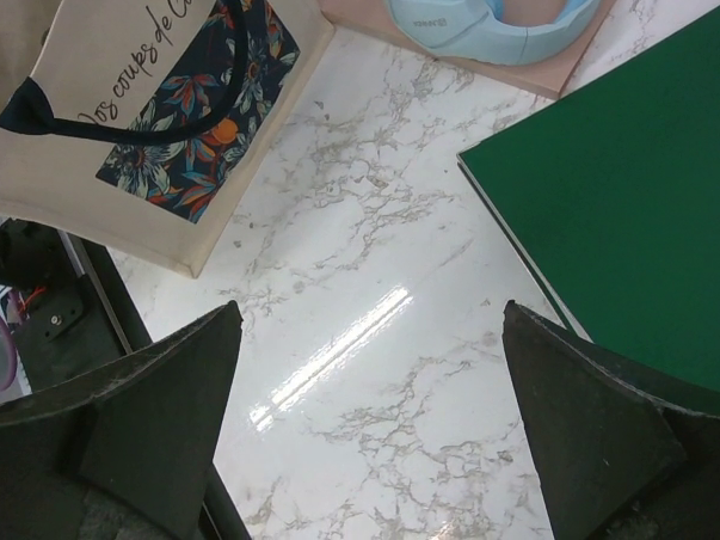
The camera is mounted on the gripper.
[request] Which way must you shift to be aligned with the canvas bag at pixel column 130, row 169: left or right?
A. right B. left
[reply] B.
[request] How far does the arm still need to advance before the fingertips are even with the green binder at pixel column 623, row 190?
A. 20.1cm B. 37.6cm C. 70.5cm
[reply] A.
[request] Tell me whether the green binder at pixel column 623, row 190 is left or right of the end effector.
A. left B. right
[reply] B.
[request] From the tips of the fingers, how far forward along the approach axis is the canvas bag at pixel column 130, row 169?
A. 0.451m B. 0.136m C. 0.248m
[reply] C.
